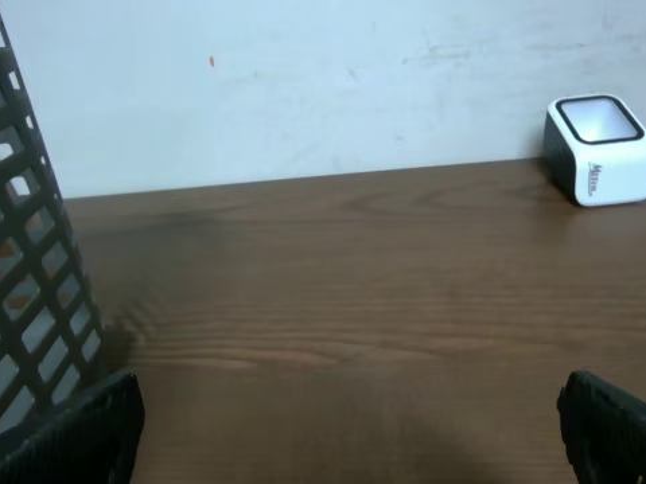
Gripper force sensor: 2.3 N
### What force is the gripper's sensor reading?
The gripper force sensor reads 2.3 N.

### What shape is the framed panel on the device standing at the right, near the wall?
Square with rounded corners

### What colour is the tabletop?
Dark brown

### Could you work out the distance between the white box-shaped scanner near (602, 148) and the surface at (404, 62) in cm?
24.4

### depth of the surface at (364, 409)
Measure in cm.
28.4

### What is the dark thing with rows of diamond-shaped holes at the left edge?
A mesh basket or bin

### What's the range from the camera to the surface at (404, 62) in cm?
52.9

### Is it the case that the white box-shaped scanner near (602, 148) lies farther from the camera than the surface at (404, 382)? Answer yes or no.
yes

